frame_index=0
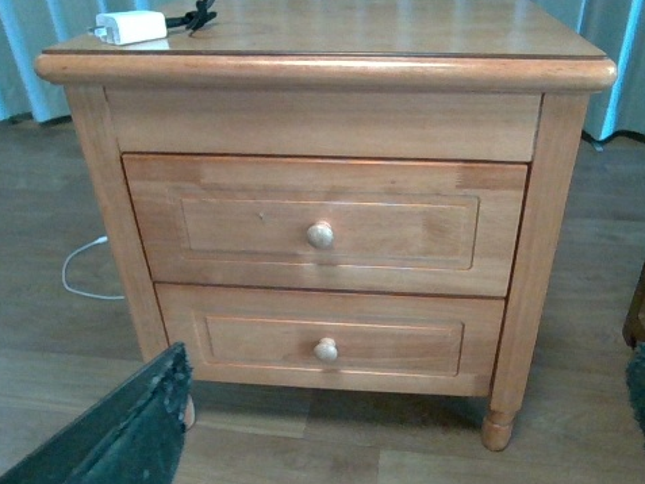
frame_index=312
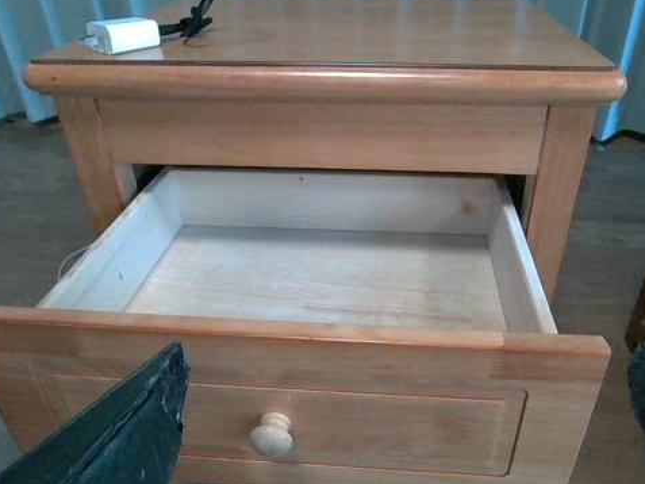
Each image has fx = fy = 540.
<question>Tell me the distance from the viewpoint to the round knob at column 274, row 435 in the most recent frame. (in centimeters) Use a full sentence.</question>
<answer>From the look of it, the round knob at column 274, row 435 in the most recent frame is 31.8 centimeters from the camera.</answer>
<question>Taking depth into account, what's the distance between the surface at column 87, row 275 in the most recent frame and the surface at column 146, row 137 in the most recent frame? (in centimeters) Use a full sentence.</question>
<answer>The vector from the surface at column 87, row 275 in the most recent frame to the surface at column 146, row 137 in the most recent frame has a length of 13.0 centimeters.</answer>
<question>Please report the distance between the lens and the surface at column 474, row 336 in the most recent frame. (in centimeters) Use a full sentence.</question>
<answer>The distance from the camera to the surface at column 474, row 336 in the most recent frame comes out to 28.9 centimeters.</answer>
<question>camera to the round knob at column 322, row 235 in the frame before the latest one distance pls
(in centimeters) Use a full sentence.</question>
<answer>The round knob at column 322, row 235 in the frame before the latest one has a depth from the camera of 51.7 centimeters.</answer>
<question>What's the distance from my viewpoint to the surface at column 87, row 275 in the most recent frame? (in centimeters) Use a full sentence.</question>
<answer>Relative to the camera, the surface at column 87, row 275 in the most recent frame sits at a depth of 43.0 centimeters.</answer>
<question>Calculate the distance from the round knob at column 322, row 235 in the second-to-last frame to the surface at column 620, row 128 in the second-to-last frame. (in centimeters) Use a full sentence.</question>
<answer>The straight-line distance between the round knob at column 322, row 235 in the second-to-last frame and the surface at column 620, row 128 in the second-to-last frame is 141.6 centimeters.</answer>
